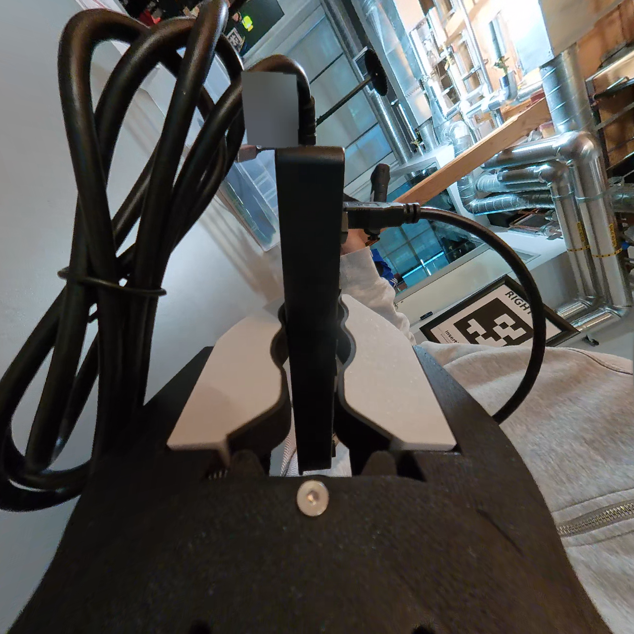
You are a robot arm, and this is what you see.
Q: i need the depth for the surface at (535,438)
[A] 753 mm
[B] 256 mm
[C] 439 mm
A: [B]
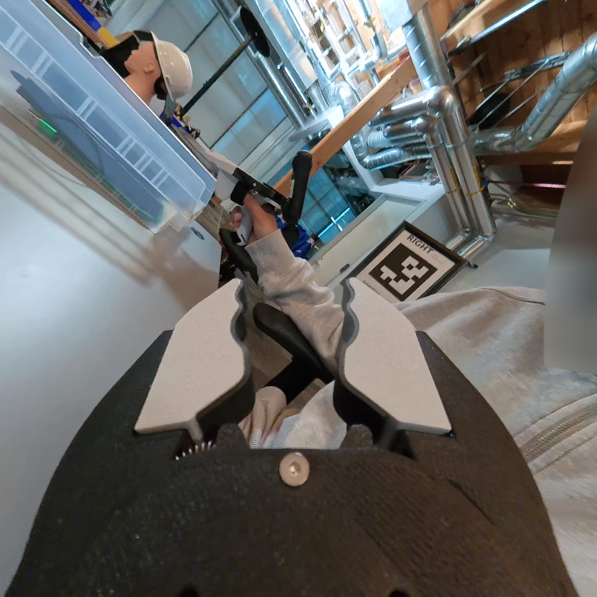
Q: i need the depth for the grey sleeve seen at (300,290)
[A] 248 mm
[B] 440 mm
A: [B]
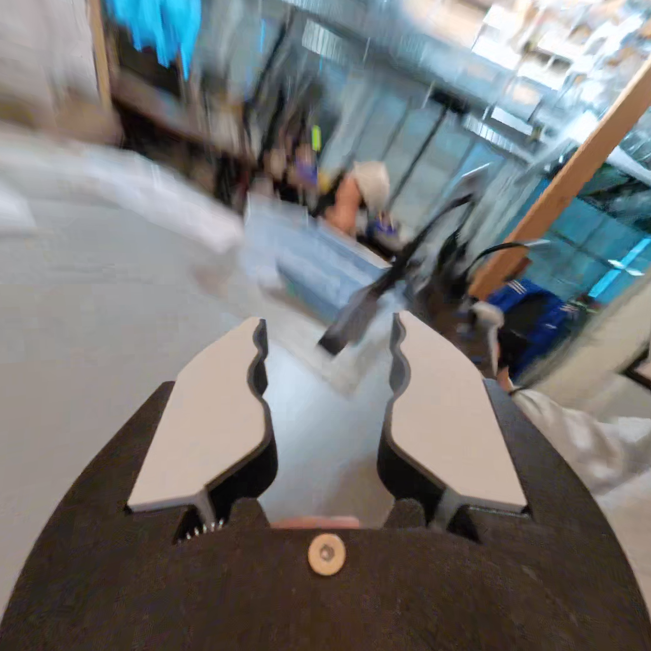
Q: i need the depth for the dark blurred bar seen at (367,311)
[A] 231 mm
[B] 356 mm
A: [A]
